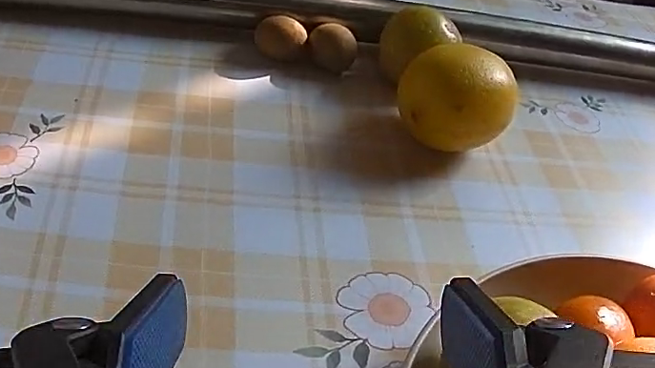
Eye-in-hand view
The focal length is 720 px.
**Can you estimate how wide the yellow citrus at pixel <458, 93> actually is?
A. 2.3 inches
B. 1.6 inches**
A

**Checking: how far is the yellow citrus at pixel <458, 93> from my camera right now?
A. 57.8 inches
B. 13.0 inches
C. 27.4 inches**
B

